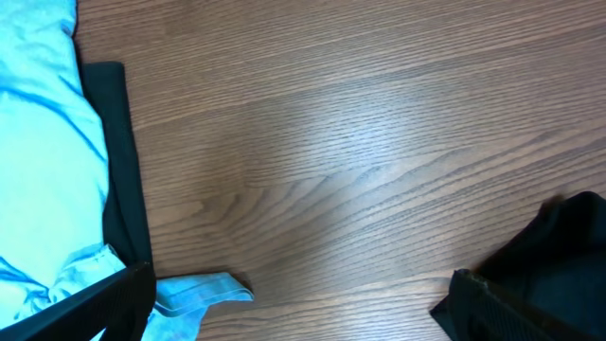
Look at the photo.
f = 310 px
fingertips → the light blue garment at pixel (58,260): 318 millimeters
